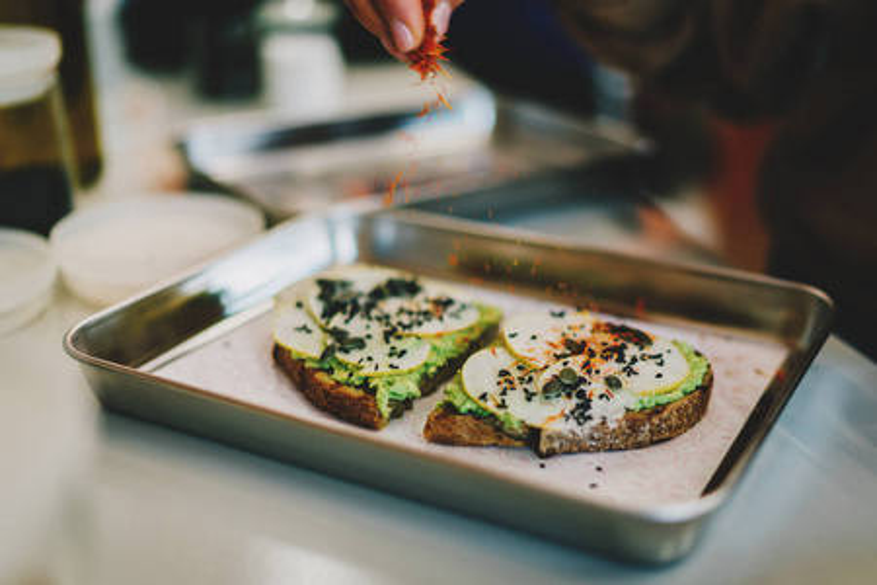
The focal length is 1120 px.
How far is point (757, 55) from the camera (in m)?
0.600
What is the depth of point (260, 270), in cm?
53.7
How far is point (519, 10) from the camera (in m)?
0.924
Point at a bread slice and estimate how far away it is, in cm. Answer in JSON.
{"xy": [570, 439], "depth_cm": 42.6}
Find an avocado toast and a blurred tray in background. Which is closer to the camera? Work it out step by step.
Avocado toast: at (573, 389), depth ≈ 43.9 cm
Blurred tray in background: at (386, 155), depth ≈ 72.5 cm
Depths: 43.9 < 72.5
Answer: avocado toast
